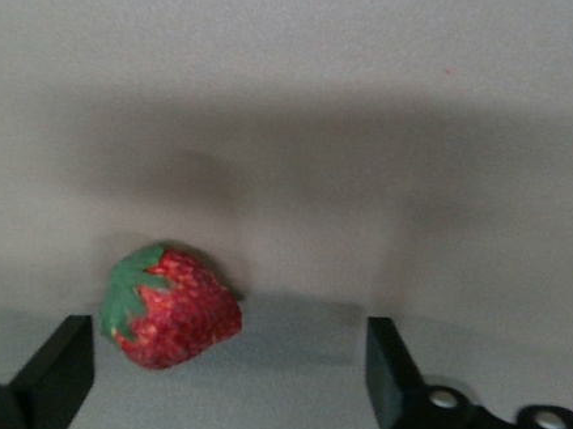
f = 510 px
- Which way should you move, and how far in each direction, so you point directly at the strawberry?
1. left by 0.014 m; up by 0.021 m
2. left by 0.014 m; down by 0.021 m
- 1
